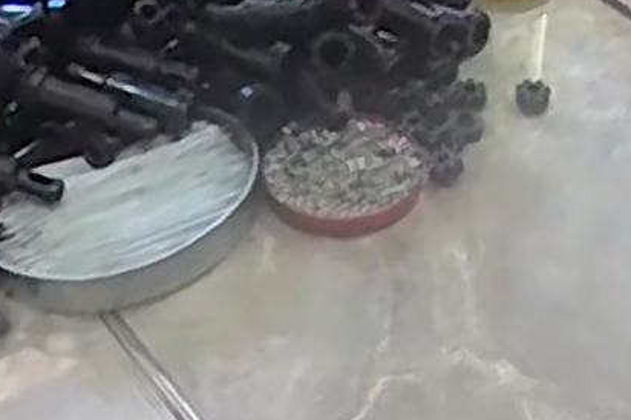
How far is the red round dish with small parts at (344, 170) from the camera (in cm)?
56.0
